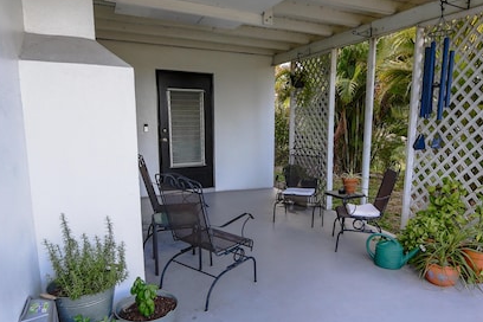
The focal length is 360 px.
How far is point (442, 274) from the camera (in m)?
2.87
